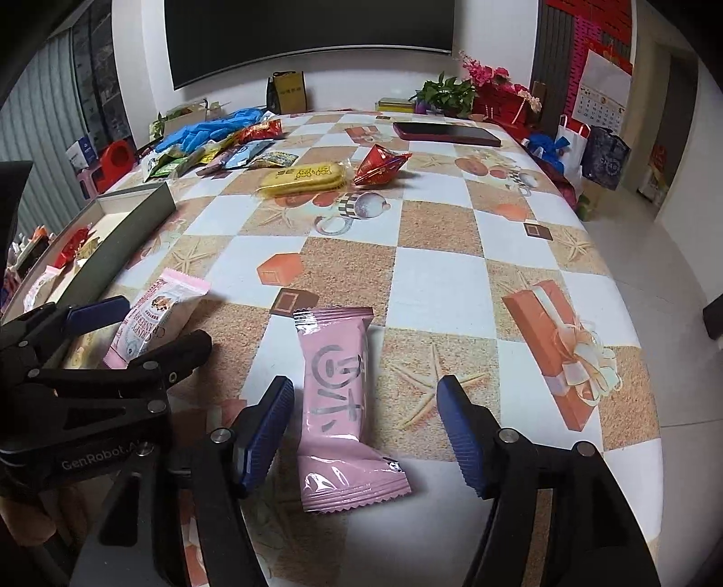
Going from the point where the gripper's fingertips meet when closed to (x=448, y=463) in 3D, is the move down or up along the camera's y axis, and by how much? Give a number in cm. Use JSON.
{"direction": "down", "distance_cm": 2.9}

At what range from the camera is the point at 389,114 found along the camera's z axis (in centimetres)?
43.7

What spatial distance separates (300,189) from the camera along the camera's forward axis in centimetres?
22.9

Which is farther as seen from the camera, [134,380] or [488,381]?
[488,381]

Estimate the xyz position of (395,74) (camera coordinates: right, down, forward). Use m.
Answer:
(0.170, -1.287, 1.124)

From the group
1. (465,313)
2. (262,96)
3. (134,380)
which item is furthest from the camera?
(262,96)

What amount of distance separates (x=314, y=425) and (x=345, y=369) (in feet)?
0.087

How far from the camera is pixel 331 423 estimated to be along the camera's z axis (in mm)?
97

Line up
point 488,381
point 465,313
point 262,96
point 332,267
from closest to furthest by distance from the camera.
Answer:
1. point 488,381
2. point 465,313
3. point 332,267
4. point 262,96

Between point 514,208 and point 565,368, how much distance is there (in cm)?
16.1

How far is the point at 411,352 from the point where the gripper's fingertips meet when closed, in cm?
2.7

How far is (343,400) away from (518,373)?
0.089m

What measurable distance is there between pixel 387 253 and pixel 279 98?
4.960 ft

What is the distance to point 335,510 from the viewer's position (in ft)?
0.270

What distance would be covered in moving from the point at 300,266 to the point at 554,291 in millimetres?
170

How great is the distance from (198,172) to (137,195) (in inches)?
3.36

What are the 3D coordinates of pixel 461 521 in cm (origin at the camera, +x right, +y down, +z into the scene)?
(3.9, 8.6, 8.4)

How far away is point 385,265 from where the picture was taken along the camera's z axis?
173 millimetres

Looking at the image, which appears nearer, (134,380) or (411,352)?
(134,380)

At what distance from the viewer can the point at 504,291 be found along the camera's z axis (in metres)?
0.159

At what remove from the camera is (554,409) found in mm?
110

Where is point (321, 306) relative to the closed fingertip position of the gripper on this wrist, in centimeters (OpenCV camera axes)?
(-2.5, -3.8, 2.4)

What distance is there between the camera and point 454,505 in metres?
0.089

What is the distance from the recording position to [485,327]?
0.468 feet

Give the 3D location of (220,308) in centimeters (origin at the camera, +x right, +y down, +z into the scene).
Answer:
(-8.7, 0.0, 15.4)

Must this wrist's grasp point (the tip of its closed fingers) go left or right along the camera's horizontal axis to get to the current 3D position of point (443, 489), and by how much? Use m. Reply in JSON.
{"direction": "right", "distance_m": 0.031}
